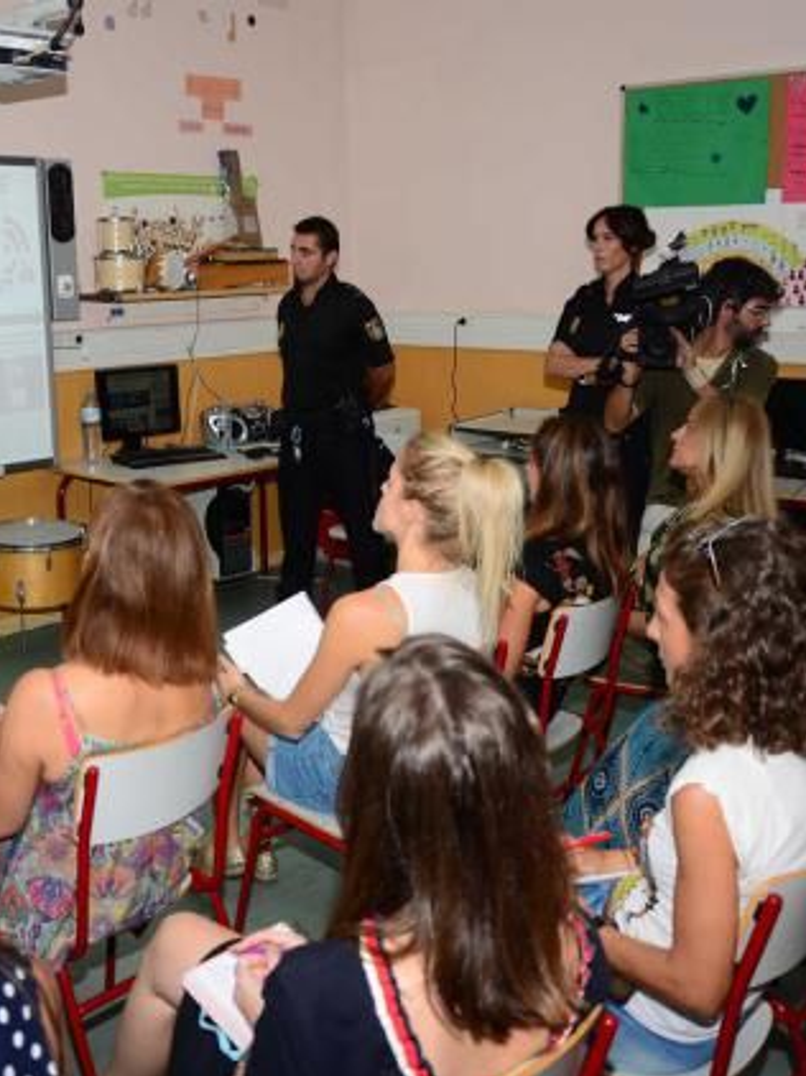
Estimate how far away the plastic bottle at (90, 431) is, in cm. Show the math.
Opposite edges: (91, 399), (96, 464)
True size: about 28.4 cm
Apparent size = sqrt((96 - 91)^2 + (464 - 399)^2) = 65 px
Focal length: about 1210 px
Distance from the camera = focal length * true size / apparent size = 1210 * 28.4 / 65 = 528.7 cm
